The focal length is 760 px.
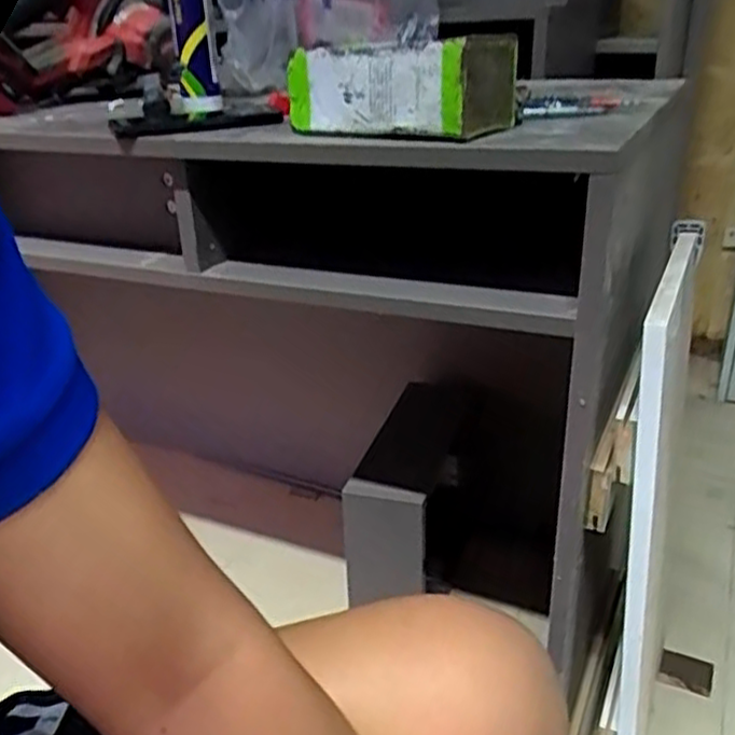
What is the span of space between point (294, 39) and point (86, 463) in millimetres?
829

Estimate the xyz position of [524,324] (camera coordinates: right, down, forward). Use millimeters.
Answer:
(134, -36, 653)

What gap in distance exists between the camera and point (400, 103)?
0.618 metres

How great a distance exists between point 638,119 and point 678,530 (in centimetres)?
90.5

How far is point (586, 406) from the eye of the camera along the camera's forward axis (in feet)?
2.115

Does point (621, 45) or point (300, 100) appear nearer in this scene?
point (300, 100)

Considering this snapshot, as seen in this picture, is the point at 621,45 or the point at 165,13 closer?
the point at 165,13

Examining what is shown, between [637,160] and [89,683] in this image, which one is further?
[637,160]

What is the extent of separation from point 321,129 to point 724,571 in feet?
3.471

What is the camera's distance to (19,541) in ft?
0.878

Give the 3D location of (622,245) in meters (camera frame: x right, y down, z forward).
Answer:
(0.220, -0.106, 0.660)

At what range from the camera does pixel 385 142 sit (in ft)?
2.083

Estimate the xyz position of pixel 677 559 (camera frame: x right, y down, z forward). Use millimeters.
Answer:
(529, 328, 1304)

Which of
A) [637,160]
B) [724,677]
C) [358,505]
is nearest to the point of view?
[637,160]

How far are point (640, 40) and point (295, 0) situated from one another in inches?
25.18

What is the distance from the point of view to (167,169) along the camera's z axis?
0.821 m

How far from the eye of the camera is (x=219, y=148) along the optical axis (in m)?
0.706

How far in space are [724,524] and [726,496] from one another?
84mm

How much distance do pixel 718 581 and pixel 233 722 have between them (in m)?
1.168

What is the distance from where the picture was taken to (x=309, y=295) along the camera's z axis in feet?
2.469

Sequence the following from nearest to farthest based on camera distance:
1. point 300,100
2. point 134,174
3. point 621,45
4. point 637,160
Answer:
point 637,160 < point 300,100 < point 134,174 < point 621,45

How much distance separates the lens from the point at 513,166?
0.586 m

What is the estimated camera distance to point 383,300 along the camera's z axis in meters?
0.710
